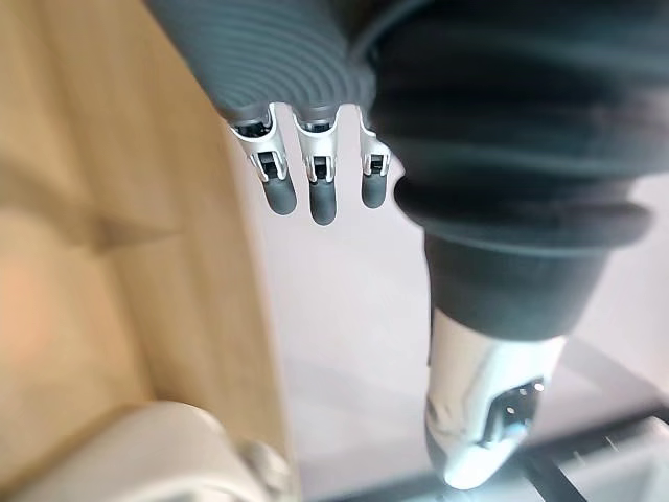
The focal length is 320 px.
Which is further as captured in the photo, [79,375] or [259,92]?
[79,375]

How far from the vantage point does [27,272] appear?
0.097 meters

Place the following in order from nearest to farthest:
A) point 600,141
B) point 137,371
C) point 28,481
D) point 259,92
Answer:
point 600,141, point 259,92, point 28,481, point 137,371

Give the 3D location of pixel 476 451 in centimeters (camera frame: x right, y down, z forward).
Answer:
(2.9, 4.2, 6.8)

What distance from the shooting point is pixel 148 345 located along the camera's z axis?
4.74 inches

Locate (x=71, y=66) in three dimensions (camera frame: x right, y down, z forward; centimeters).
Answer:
(-8.2, -5.8, 9.3)

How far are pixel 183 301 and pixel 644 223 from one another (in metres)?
0.139

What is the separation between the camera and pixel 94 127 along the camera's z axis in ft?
0.328

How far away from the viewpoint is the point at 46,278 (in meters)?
0.101

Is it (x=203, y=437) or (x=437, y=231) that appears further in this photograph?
(x=203, y=437)

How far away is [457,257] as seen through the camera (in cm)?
6.1

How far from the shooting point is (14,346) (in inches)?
3.72

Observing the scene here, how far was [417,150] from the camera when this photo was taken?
0.182 feet

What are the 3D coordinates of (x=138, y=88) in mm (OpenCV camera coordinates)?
(-66, -55, 100)

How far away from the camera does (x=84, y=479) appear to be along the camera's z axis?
9.2 cm

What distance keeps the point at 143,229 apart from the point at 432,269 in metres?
0.099

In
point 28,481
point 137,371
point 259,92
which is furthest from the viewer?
point 137,371

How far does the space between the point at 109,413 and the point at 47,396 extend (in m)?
0.022

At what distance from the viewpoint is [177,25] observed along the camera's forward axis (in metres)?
0.050

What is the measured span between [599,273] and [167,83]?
0.429 feet

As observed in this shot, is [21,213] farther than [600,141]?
Yes

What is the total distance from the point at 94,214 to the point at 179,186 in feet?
0.091

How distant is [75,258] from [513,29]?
13.2cm
